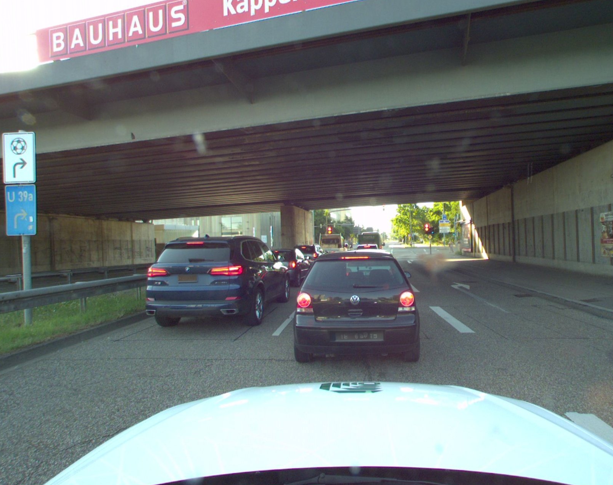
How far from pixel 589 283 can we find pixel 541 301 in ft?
9.33

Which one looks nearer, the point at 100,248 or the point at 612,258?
the point at 612,258

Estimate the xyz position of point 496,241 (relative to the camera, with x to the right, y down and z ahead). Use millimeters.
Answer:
(12905, -73, 23813)

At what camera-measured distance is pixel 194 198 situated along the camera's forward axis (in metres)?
26.8

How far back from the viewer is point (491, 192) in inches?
1005

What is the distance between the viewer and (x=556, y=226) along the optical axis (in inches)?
597

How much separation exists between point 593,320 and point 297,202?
25.9 metres

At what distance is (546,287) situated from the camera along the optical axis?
33.6ft

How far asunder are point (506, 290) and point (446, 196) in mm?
20164

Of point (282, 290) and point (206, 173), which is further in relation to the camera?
point (206, 173)

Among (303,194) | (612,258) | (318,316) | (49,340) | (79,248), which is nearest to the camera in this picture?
(318,316)

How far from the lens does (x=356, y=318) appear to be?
441 cm

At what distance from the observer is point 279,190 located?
78.8 feet

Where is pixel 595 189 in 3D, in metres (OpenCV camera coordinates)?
(10.29, -1.85, 12.12)

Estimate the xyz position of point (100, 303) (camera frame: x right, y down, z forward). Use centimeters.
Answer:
(-482, 142, 937)

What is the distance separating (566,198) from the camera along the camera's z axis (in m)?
14.2

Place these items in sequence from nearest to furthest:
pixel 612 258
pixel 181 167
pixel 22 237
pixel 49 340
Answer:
pixel 49 340, pixel 612 258, pixel 181 167, pixel 22 237

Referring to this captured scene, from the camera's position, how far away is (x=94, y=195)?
78.9ft

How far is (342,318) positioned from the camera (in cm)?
447

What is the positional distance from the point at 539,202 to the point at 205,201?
879 inches

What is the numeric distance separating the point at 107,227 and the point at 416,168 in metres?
32.5

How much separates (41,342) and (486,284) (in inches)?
505

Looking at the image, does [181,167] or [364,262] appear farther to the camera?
[181,167]
